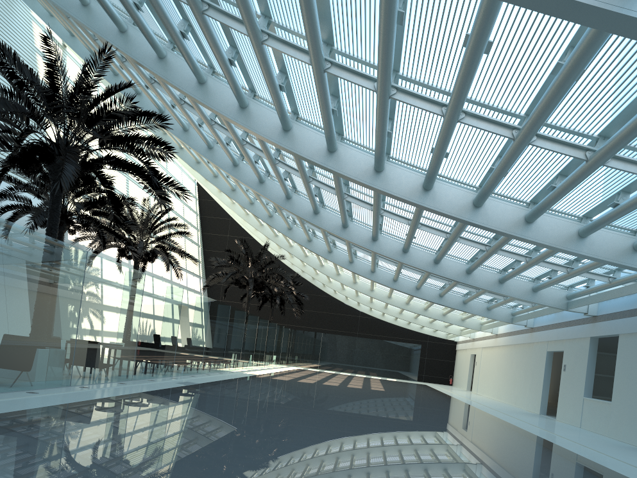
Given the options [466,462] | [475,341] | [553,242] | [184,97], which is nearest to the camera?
[466,462]

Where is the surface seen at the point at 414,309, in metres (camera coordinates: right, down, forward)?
(4.87, 3.55, 28.13)

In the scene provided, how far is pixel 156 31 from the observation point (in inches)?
464

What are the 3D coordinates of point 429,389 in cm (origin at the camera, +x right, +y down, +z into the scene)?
(618, 826, 3018)

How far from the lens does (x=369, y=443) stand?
8089mm

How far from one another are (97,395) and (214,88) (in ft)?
20.3

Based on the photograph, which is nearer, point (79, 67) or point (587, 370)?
point (587, 370)

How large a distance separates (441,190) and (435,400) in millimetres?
12740

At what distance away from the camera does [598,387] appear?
16982mm

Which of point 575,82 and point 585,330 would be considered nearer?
point 575,82

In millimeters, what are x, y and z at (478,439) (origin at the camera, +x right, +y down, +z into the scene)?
(3062, 3781, 10169)

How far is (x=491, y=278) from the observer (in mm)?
16141

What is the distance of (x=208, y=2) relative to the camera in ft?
27.4

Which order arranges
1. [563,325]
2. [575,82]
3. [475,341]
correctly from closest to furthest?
1. [575,82]
2. [563,325]
3. [475,341]

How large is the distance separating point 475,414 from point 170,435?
38.4ft

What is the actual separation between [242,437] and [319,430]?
1.90m

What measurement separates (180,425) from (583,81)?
660 cm

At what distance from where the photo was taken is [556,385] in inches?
1192

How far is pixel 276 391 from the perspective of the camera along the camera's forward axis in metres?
15.7

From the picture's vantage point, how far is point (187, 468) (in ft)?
16.9

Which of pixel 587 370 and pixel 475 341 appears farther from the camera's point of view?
pixel 475 341

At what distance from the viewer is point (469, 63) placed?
6.30 meters

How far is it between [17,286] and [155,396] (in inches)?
136
